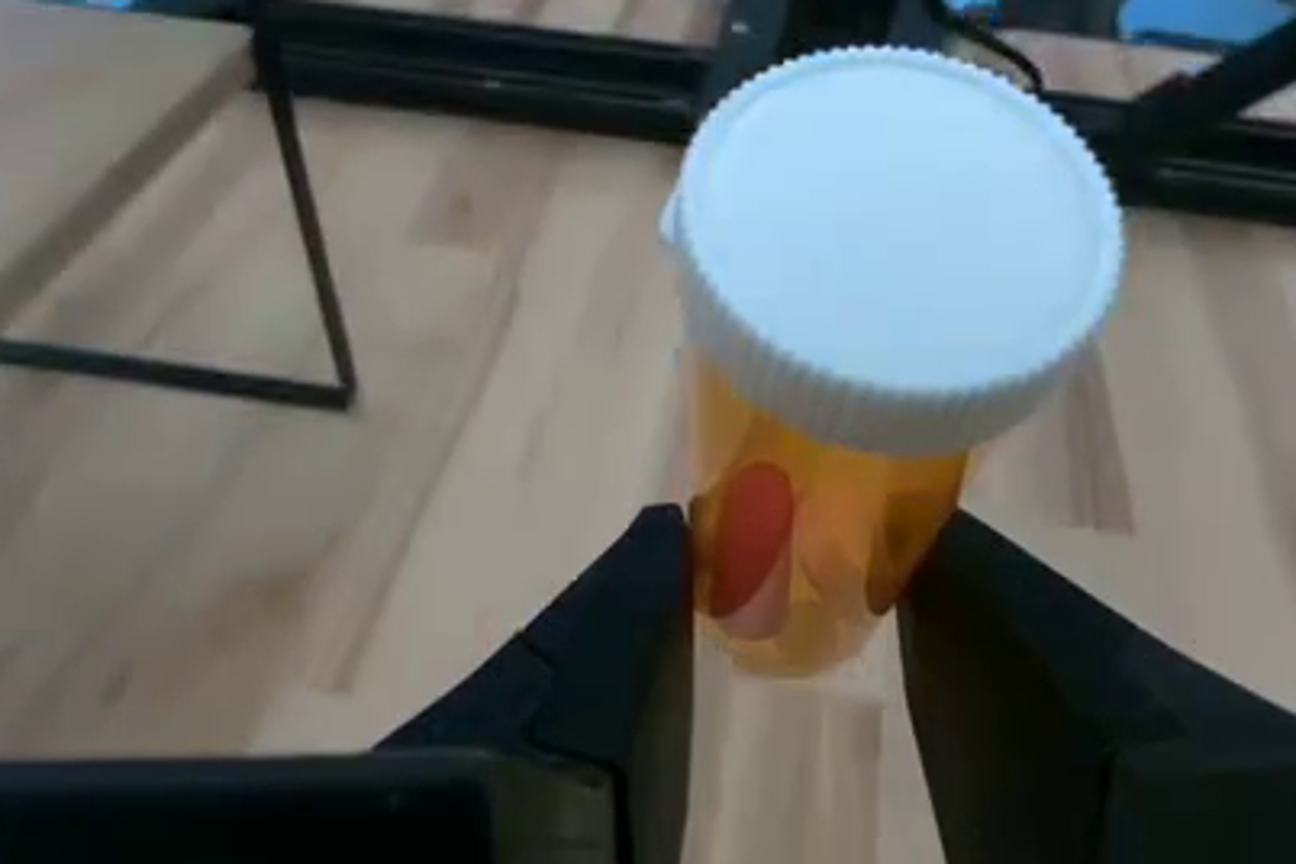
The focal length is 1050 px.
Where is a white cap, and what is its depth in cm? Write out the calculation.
Location: (891, 227)
Edge pixels: (693, 137), (1076, 352)
Size in the image = √((1076 - 693)² + (352 - 137)²) = 439 px
Real size ≈ 2.5 cm
Depth = focal length × real size / size in the image = 1050 × 2.5 / 439 = 6.0 cm
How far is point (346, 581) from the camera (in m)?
0.33
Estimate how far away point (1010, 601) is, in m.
0.08
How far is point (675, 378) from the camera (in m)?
0.41
